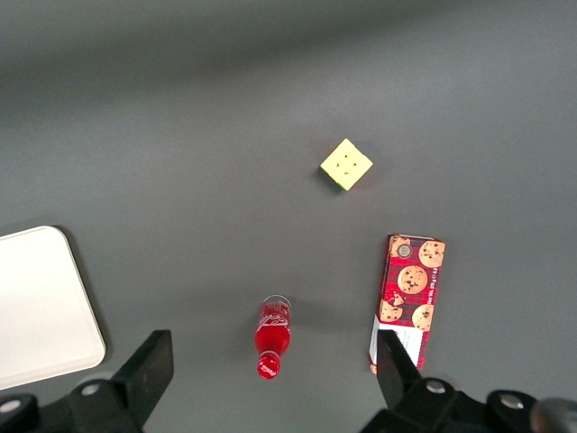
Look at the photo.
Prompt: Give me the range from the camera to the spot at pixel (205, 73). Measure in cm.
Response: About 56.0cm.

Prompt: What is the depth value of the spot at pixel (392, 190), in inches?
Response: About 22.8in.

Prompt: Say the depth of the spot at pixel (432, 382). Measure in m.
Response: About 0.095m.

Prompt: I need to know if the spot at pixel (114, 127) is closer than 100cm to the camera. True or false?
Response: True.

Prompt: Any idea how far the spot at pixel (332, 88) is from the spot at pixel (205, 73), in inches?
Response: About 8.2in.

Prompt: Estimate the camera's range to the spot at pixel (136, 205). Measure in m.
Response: About 0.591m.

